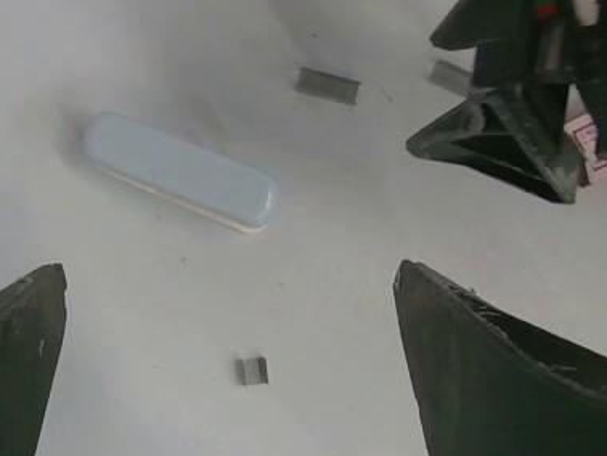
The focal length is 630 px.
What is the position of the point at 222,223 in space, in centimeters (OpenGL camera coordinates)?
(-4.4, 0.2, -33.9)

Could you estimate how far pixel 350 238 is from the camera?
36.4 centimetres

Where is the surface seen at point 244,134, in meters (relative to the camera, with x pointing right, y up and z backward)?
(-0.034, 0.054, -0.356)

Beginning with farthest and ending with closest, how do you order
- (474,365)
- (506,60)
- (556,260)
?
(556,260)
(506,60)
(474,365)

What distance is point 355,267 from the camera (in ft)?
1.191

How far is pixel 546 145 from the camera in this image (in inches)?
10.01

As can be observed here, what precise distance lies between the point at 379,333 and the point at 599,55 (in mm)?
197

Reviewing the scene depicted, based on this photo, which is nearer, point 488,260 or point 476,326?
point 476,326

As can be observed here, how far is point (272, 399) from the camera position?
34.9 centimetres

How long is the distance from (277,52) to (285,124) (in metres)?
0.043

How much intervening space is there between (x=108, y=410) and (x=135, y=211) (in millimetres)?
108

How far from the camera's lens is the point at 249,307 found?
350mm

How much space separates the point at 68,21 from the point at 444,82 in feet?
0.731

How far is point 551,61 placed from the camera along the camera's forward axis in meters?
0.213

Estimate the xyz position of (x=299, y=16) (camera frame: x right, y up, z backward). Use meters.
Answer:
(-0.003, 0.125, -0.367)

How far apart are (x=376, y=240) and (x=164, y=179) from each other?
13.1cm

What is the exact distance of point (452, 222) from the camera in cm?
37.6

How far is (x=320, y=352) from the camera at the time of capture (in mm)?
356

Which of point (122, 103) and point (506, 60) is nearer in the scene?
point (506, 60)

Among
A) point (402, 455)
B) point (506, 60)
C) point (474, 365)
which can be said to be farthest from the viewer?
point (402, 455)

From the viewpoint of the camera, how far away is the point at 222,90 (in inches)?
13.99

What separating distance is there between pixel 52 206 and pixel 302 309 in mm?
150
